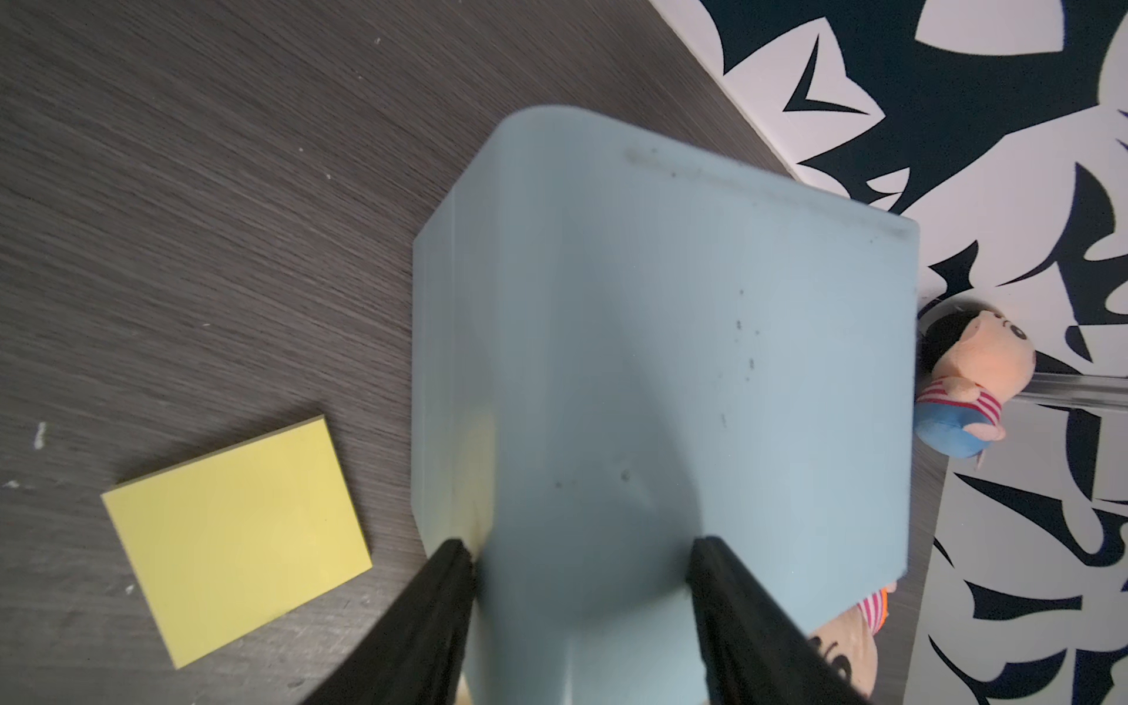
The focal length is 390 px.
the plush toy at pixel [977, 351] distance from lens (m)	0.467
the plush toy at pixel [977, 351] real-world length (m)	0.166
